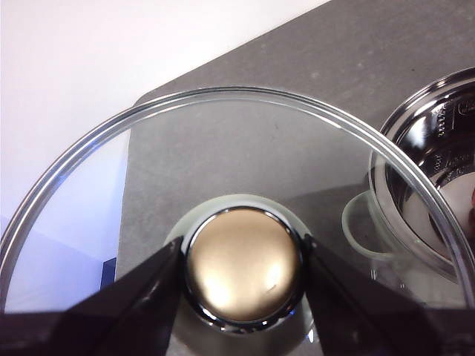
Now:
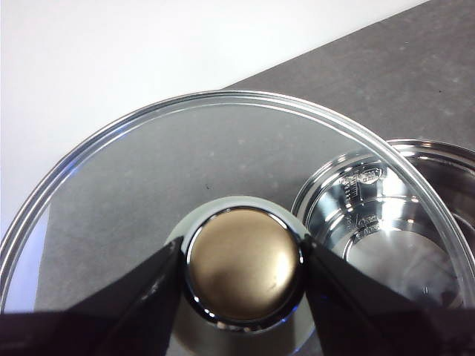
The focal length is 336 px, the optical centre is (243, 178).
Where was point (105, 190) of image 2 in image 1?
[178, 129]
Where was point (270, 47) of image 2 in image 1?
out of view
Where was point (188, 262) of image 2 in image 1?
moved
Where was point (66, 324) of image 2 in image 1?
on the gripper
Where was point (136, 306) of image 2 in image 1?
on the gripper
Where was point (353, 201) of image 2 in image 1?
[447, 136]
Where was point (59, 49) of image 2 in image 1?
out of view
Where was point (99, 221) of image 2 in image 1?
[173, 159]
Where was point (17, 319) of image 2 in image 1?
on the gripper
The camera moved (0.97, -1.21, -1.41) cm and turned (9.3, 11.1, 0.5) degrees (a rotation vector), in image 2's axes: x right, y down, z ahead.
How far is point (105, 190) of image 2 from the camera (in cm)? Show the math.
Same point in image 1: (178, 129)
Lens distortion: small
Without the rotation = (178, 129) rotated by (-9.3, -11.1, -0.5) degrees = (108, 184)
Shift in y = 184 - 190 = -6 px, too small to triangulate
Depth by eye: about 72.0 cm
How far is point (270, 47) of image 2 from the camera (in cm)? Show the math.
Same point in image 1: out of view, so can't triangulate
Depth by eye: about 79.6 cm
